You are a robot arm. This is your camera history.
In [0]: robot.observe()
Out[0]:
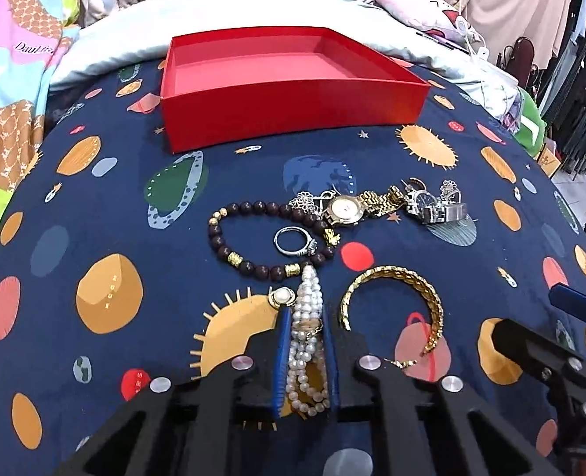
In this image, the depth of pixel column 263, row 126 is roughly 0.201 m.
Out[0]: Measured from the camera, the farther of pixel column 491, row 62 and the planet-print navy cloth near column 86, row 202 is pixel column 491, row 62.
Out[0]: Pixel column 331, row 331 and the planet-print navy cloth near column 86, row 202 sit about 0.191 m from each other.
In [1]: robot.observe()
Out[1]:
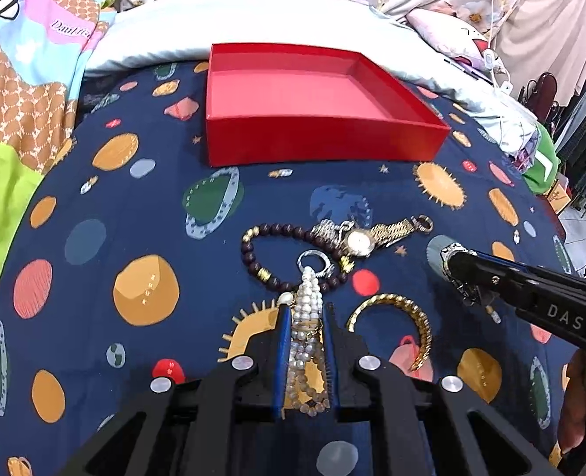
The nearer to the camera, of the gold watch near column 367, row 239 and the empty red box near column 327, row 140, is the gold watch.
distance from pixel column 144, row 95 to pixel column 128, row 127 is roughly 0.086 m
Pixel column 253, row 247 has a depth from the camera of 0.182 m.
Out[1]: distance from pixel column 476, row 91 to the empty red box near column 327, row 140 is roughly 0.596 m
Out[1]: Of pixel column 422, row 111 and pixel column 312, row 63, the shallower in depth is pixel column 422, row 111.
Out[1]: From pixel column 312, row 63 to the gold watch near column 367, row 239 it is 0.329 m.
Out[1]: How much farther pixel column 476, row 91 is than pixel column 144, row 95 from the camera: 0.210 m.
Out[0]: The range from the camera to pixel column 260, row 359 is 0.083 m.
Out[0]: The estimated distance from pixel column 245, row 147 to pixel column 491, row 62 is 1.337 m.
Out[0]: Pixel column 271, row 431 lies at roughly 0.097 m from the camera.
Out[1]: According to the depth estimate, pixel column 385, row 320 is 0.165 m from the camera.
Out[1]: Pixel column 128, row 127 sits 0.245 m from the camera.
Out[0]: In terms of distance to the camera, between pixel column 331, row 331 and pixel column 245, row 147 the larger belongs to pixel column 245, row 147.
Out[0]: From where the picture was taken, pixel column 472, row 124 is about 0.294 m away.
